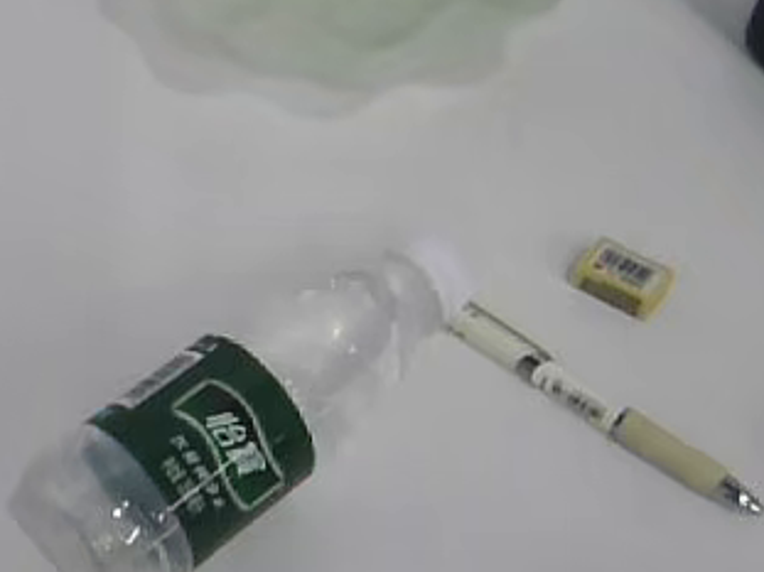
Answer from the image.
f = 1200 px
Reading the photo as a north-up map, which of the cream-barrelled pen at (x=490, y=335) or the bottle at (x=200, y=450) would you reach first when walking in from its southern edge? the bottle
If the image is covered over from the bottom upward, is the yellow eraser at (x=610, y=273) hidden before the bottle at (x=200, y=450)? no
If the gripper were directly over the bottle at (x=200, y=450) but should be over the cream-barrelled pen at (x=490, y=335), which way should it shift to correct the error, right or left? right
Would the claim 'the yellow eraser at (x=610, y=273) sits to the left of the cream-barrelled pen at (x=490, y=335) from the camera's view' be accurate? no
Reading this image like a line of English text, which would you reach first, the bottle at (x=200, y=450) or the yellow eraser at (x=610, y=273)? the bottle
